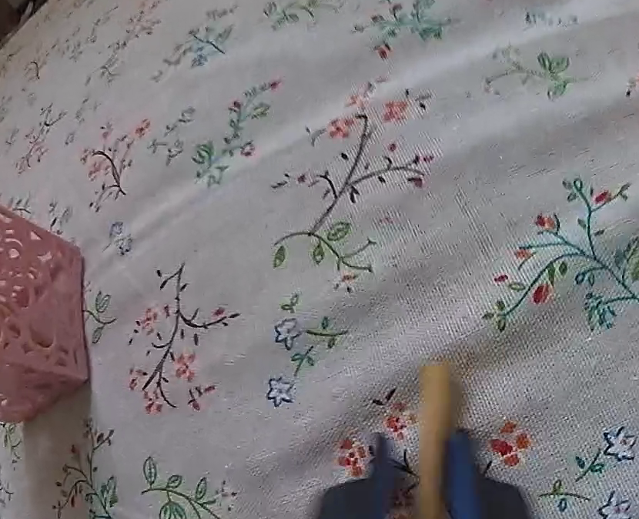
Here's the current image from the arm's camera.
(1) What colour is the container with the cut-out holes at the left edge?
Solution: The container is pink.
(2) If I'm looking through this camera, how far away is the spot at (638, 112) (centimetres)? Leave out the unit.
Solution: 12.2
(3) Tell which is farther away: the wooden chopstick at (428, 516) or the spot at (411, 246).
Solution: spot at (411, 246)
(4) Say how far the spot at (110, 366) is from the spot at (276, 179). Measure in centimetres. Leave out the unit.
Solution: 9.7
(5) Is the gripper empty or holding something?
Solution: Holding something.
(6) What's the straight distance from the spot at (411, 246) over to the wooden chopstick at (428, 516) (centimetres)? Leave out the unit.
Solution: 7.6
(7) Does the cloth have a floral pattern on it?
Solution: Yes, it does.
